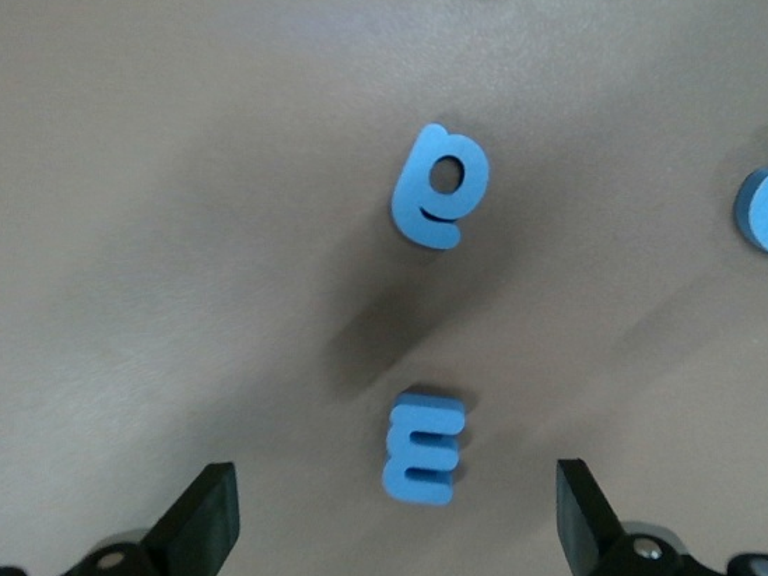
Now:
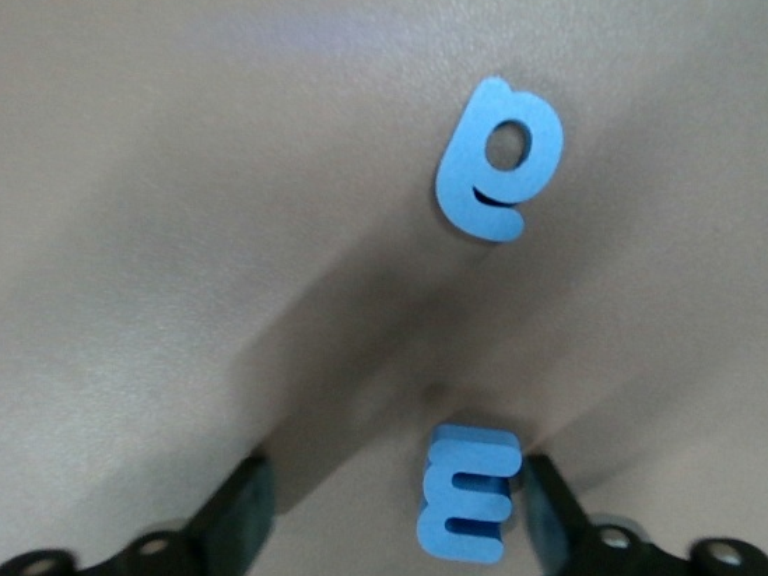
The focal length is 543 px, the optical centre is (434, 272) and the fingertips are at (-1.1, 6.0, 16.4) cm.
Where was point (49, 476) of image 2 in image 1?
[89, 436]
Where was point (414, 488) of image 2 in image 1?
[381, 444]
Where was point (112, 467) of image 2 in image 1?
[137, 430]
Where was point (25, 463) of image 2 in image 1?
[69, 425]
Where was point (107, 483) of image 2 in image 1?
[133, 442]
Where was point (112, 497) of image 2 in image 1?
[138, 453]
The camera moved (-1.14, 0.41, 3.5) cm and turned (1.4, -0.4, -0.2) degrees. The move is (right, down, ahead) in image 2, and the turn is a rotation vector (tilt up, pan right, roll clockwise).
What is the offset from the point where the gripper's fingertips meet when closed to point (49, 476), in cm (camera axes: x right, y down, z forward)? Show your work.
Match in image 1: (89, 436)
Lens distortion: small
Corrected for the turn = (89, 436) rotated by (-1.4, 0.4, 0.2) degrees = (91, 449)
Shift in x = 91 − 49 = 42 px
Pixels from centre = 91 − 434 = -343 px
Depth = (focal length × move right − pixels from centre × move ahead) / shift = (543 × (-1.14) − (-343) × 3.5) / 42 = (-619.02 − (-1200.5)) / 42 = 581.48 / 42 = 13.8 cm
Right of the camera ≈ -9.9 cm
Down from the camera ≈ 5.3 cm
Offset = (right, down, depth) − fingertips = (-9.9, 5.3, 13.8) − (-1.1, 6.0, 16.4) = (-8.8, -0.7, -2.6) cm
Would closing now pinch that exact spot? no
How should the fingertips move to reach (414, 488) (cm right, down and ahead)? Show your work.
Match in image 1: (381, 444)
Lens distortion: small
Corrected for the turn = (381, 444) rotated by (-1.4, 0.4, 0.2) degrees = (384, 458)
Shift in x = 384 − 414 = -30 px
Pixels from centre = 384 − 434 = -50 px
Depth = (focal length × move right − pixels from centre × move ahead) / shift = (543 × (-1.14) − (-50) × 3.5) / (-30) = (-619.02 − (-175)) / (-30) = -444.02 / (-30) = 14.8 cm
Right of the camera = (x − centre x) × depth / focal length = (414 − 434) × 14.8 / 543 = -0.5 cm
Down from the camera = (y − centre y) × depth / focal length = (488 − 272) × 14.8 / 543 = 5.9 cm
Offset = (right, down, depth) − fingertips = (-0.5, 5.9, 14.8) − (-1.1, 6.0, 16.4) = (0.6, -0.1, -1.6) cm
Would closing now pinch that exact spot? yes
